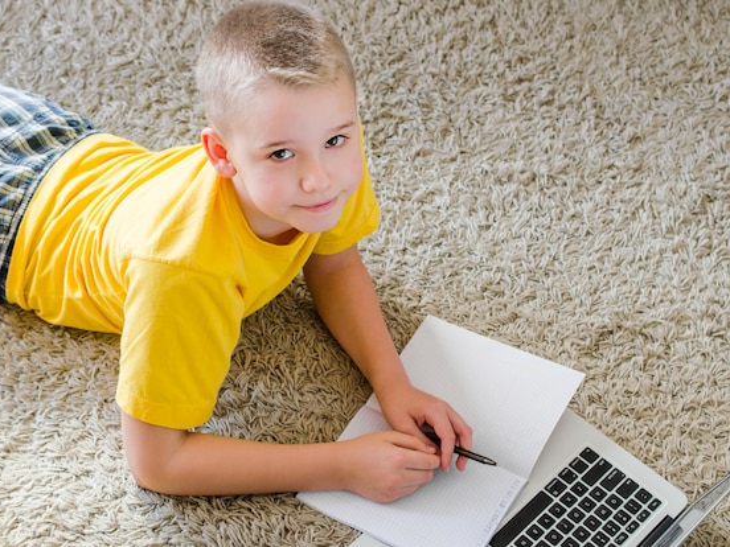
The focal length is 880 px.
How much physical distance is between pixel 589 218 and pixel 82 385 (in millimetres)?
764

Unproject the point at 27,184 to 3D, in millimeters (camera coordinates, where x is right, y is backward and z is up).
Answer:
(-426, -1106, 113)

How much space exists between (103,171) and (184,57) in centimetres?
46

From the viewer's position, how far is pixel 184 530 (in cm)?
100

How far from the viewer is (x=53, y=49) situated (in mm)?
1508

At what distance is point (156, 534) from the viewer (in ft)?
3.29

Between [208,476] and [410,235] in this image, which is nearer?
[208,476]

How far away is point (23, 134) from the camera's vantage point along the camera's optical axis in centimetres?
115

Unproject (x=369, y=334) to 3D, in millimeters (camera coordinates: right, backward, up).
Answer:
(6, -1118, -78)

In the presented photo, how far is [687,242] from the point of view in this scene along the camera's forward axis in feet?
4.27

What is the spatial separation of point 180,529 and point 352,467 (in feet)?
0.70

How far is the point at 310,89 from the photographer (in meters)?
0.80

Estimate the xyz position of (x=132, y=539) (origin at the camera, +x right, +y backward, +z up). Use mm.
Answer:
(-264, -999, -303)

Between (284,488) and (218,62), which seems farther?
(284,488)

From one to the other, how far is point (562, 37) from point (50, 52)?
35.2 inches

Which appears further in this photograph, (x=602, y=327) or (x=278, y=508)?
(x=602, y=327)

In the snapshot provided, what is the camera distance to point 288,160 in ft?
2.72

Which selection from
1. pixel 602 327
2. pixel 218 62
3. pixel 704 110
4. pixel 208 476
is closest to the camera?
pixel 218 62

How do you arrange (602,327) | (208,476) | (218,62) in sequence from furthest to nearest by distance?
(602,327) > (208,476) > (218,62)

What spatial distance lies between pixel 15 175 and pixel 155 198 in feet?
0.88

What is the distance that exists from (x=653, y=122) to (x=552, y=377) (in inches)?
22.9

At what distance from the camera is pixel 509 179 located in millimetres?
1376

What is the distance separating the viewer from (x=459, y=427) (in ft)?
3.33
